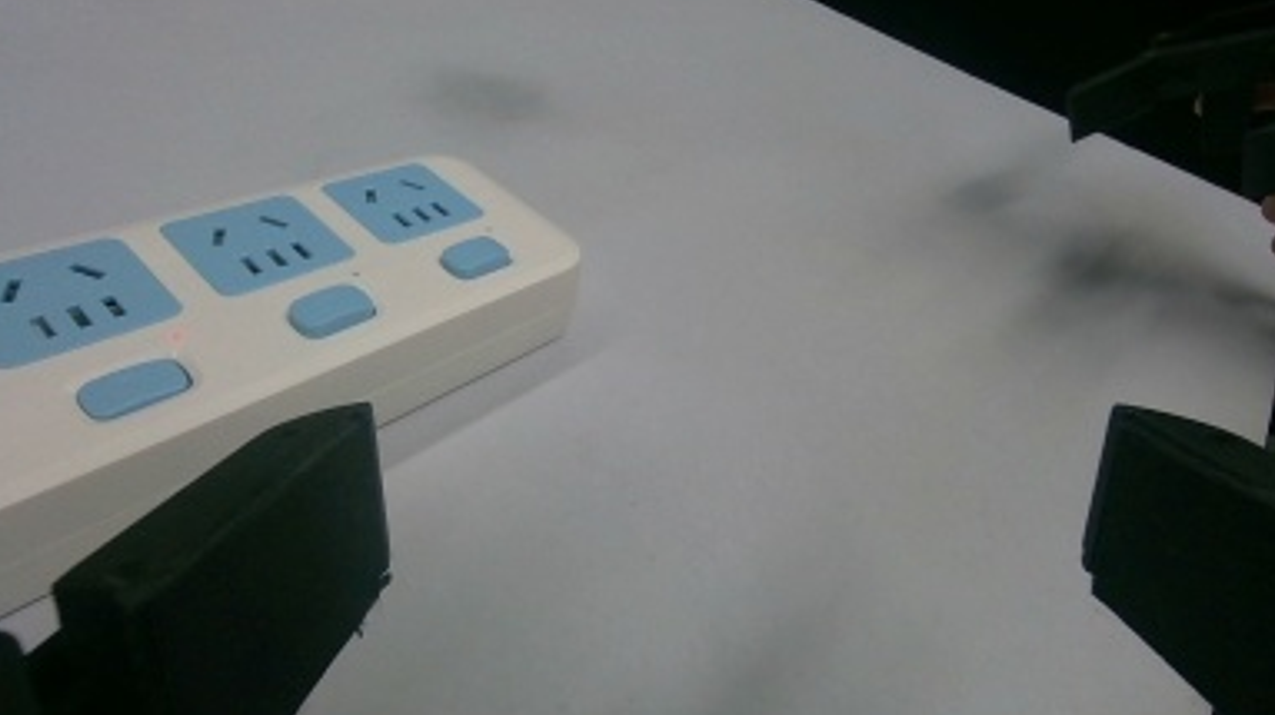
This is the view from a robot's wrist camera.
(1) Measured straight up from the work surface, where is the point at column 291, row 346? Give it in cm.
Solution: 2.9
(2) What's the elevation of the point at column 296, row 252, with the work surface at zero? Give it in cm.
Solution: 2.9
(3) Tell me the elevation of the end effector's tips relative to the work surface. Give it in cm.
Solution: 7.2
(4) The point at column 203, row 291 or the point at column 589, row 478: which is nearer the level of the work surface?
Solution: point at column 589, row 478
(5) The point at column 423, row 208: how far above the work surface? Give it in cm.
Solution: 2.9
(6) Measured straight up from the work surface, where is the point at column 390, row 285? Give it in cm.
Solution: 2.9
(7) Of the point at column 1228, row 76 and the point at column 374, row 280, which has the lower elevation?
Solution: point at column 374, row 280
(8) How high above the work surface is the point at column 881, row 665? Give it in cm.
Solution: 0.0
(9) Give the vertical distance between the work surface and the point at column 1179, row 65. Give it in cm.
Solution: 9.2
